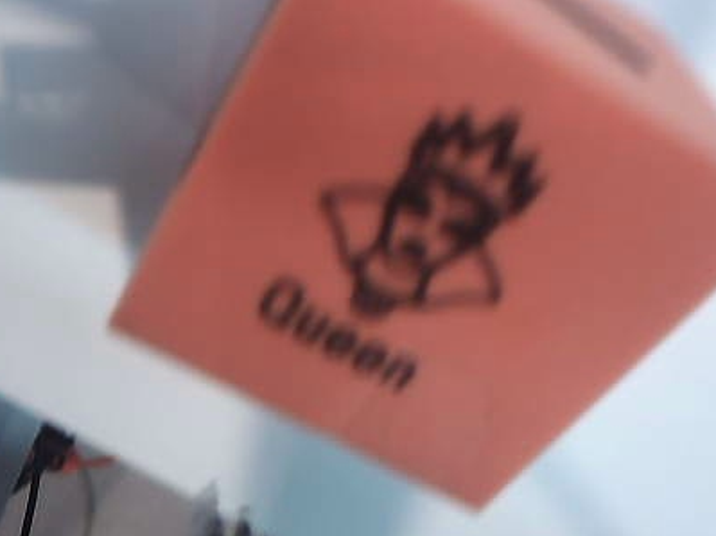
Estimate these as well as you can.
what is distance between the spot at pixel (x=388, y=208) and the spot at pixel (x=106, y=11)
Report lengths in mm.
About 65 millimetres, straight-line.
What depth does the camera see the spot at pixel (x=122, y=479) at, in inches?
About 53.2 inches from the camera.
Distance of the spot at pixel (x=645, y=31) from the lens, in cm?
About 11.3 centimetres from the camera.
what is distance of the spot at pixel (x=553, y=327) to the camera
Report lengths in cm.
Somewhere near 9.2 centimetres.
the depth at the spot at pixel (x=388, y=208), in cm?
Roughly 8.5 centimetres from the viewpoint.
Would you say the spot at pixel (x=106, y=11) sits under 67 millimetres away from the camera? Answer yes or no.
No.
